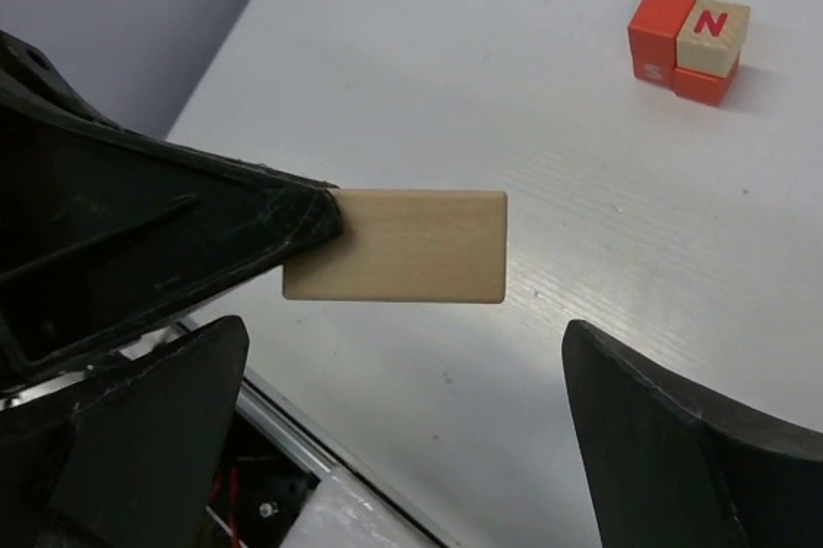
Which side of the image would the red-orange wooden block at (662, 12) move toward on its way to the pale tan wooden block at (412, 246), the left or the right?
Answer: Left.
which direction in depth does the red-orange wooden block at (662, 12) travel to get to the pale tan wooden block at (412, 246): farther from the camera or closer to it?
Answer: Closer.
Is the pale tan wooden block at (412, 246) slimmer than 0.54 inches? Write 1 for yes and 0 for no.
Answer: 0
